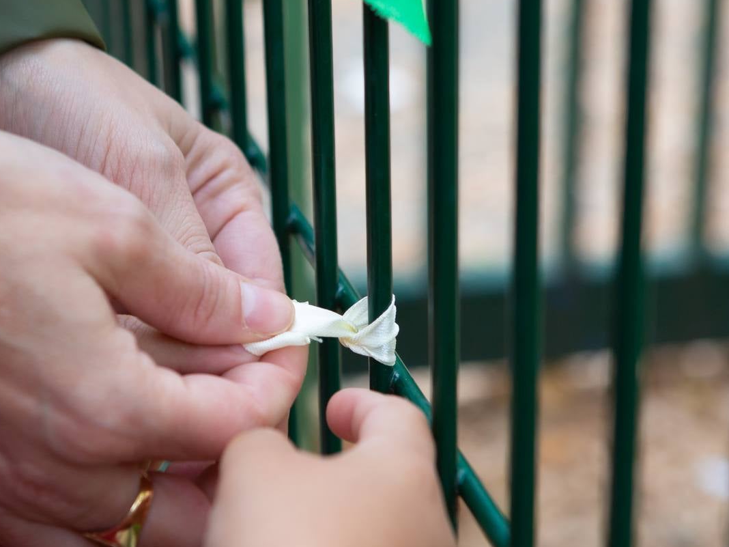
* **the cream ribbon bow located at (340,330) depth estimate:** 45 cm
